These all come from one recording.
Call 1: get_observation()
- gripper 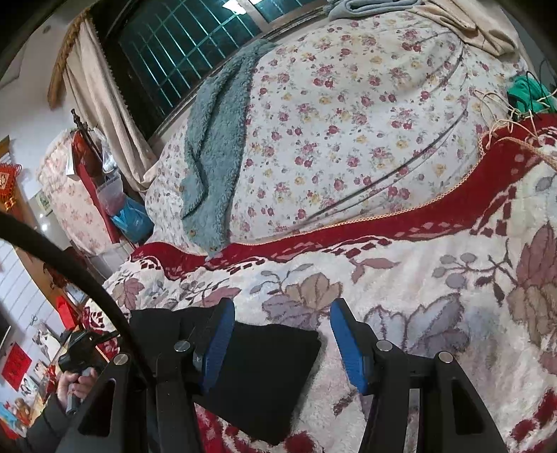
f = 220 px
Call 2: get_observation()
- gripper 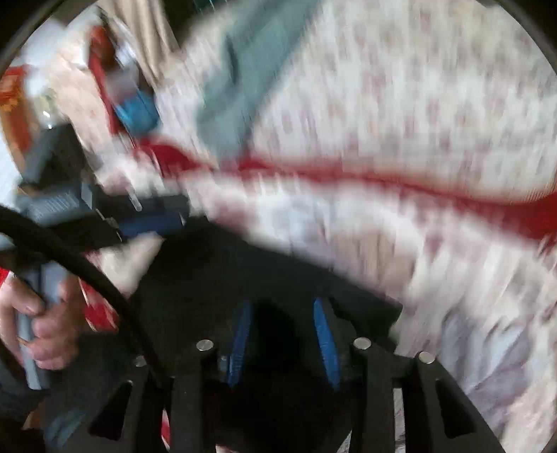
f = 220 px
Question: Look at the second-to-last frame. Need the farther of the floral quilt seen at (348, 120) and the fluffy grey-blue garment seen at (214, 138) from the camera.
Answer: fluffy grey-blue garment

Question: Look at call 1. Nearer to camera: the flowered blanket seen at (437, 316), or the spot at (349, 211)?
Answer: flowered blanket seen at (437, 316)

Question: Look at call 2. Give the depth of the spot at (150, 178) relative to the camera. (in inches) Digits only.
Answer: 22.9

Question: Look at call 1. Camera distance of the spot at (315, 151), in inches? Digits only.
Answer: 20.2

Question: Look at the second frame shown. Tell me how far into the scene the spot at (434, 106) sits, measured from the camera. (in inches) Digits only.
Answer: 11.0

